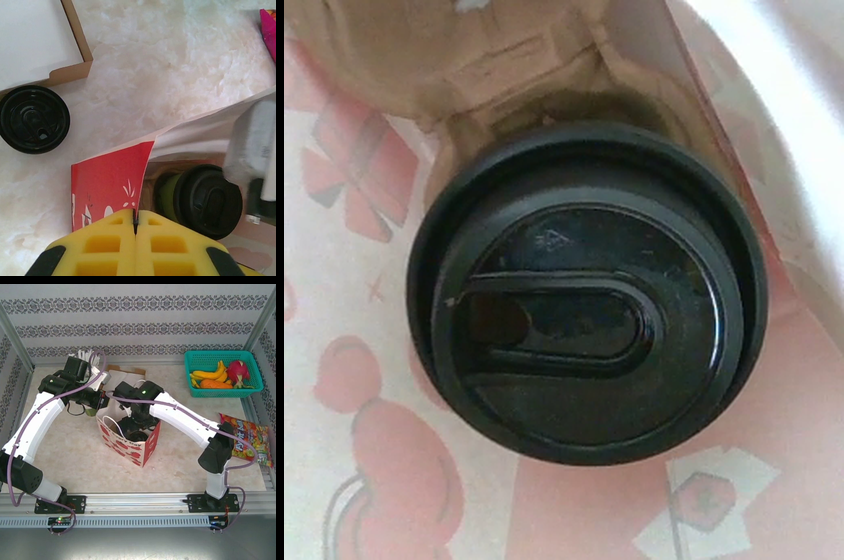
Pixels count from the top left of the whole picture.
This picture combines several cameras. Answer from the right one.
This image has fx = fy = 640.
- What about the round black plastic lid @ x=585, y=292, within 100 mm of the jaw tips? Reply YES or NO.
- YES.
